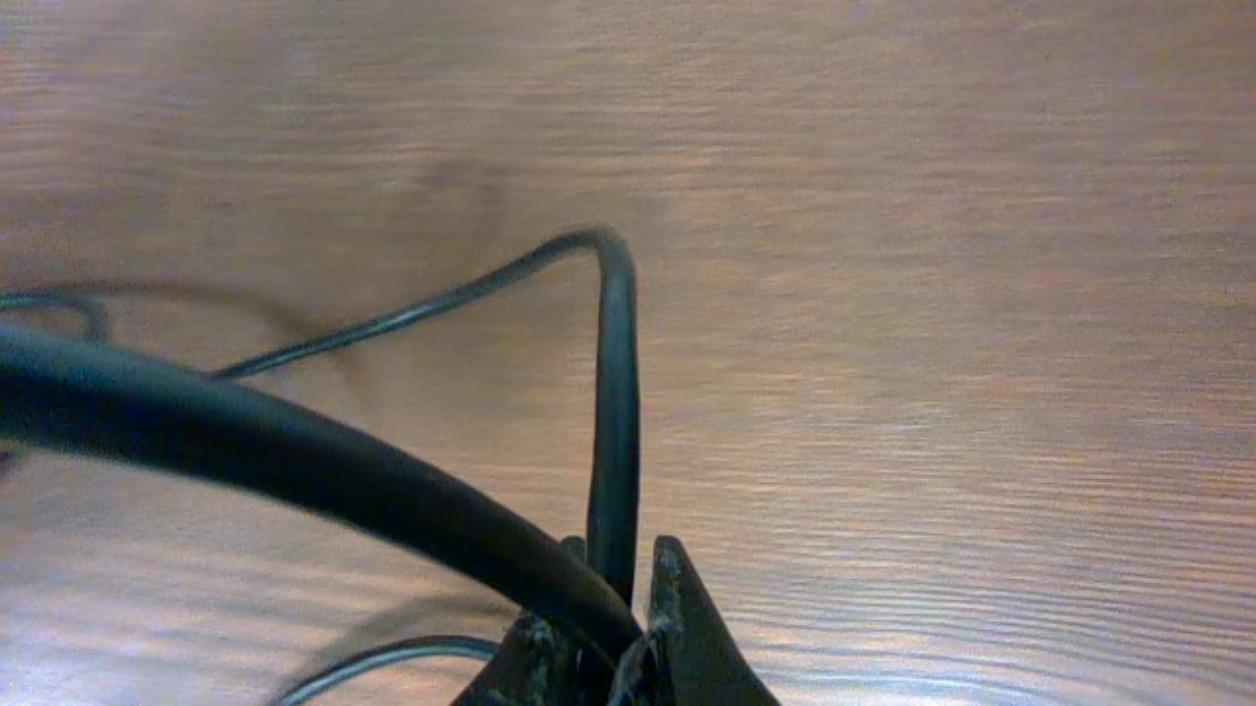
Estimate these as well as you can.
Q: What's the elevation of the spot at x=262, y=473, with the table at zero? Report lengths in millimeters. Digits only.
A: 166
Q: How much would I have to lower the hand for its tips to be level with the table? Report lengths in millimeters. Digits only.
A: 113
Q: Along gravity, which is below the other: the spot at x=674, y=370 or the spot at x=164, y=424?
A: spot at x=674, y=370
